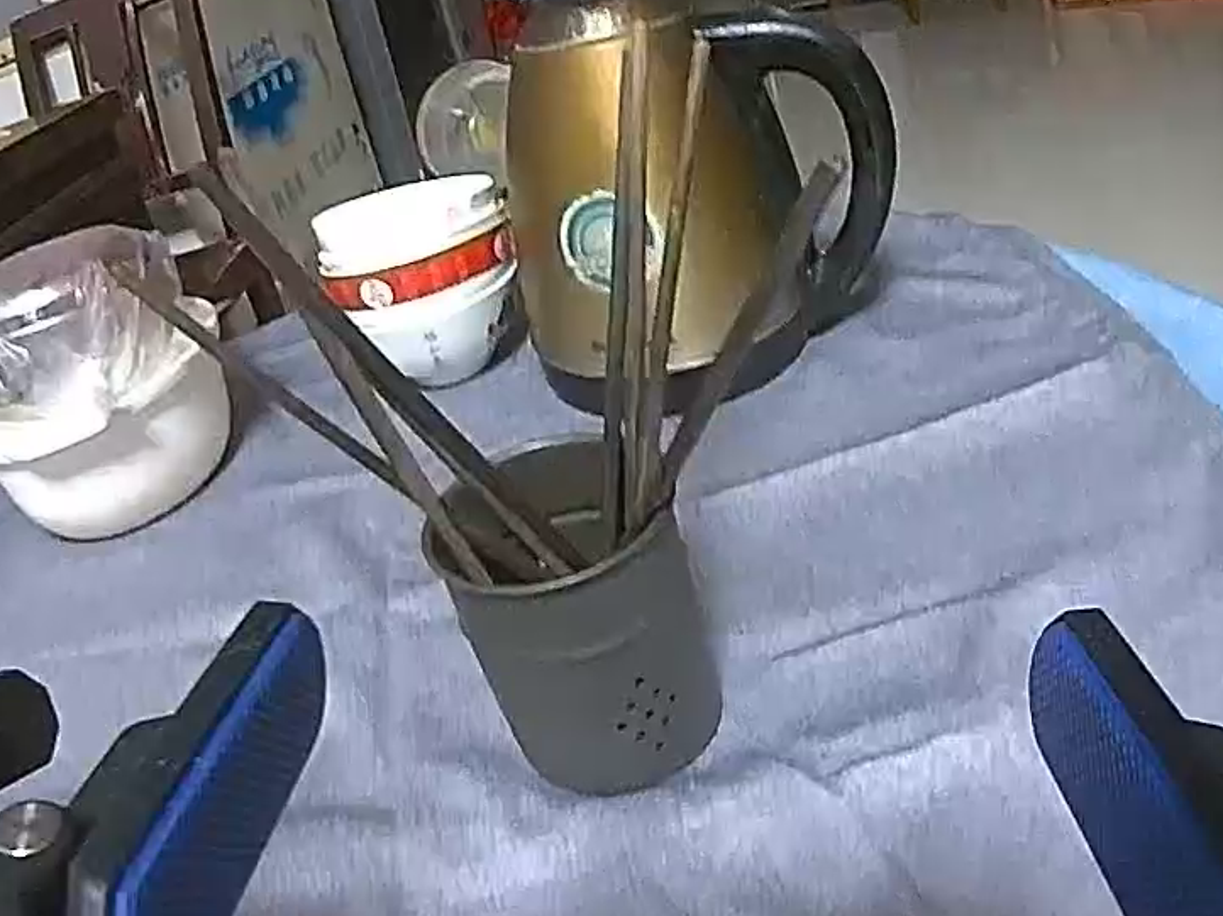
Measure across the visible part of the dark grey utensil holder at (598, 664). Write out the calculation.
Physical span ≈ 7.2 cm
Edge pixels: (480, 666), (688, 567)
Span in pixels = sqrt((688 - 480)^2 + (666 - 567)^2) = 230 px
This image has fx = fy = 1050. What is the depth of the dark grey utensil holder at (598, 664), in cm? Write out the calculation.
Depth = focal length * physical span / span in pixels = 1050 * 7.2 / 230 = 32.9 cm
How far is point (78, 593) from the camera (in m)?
0.497
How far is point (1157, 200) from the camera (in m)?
2.067
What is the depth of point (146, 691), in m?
0.416
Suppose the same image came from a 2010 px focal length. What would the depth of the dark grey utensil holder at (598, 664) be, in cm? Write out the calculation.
Depth = focal length * physical span / span in pixels = 2010 * 7.2 / 230 = 62.9 cm
